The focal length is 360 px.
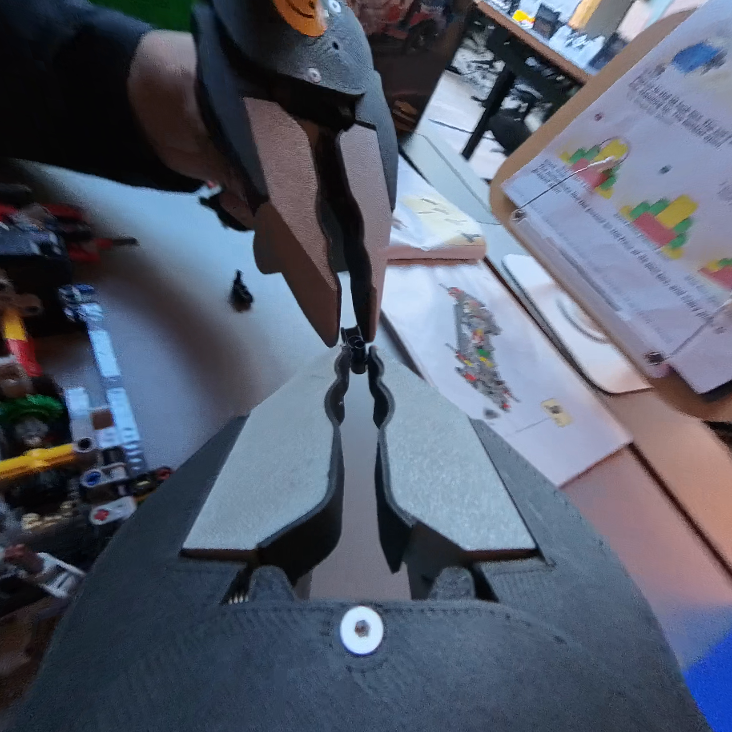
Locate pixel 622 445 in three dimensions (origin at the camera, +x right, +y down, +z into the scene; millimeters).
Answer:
(240, 75, 337)

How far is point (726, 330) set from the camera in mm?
301

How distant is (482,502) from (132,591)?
6.4cm

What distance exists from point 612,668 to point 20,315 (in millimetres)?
255

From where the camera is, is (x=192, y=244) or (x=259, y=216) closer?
(x=259, y=216)

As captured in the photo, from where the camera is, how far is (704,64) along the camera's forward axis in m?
0.338

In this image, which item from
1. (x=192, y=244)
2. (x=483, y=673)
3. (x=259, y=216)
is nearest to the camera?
(x=483, y=673)

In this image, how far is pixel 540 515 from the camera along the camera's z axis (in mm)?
70

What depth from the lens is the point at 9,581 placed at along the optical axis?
108mm

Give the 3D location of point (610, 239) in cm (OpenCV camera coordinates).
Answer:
(23.3, -12.0, 35.2)

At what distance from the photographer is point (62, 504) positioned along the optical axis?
14.3cm

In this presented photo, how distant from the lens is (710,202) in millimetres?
321

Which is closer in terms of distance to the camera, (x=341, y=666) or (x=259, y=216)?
(x=341, y=666)

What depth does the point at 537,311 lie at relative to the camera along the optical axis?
0.445 m

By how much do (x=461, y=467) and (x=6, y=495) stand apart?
174mm

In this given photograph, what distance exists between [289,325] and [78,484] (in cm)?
16.5

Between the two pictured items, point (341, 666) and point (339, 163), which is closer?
point (341, 666)

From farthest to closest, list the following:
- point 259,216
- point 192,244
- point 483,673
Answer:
point 192,244
point 259,216
point 483,673

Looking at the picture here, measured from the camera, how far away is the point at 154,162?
0.234 meters

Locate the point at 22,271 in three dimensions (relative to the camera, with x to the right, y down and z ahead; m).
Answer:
(-0.166, -0.045, 0.173)

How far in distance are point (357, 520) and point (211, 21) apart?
0.234m

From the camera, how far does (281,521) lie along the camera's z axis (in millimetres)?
67

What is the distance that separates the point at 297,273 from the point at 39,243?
0.132m
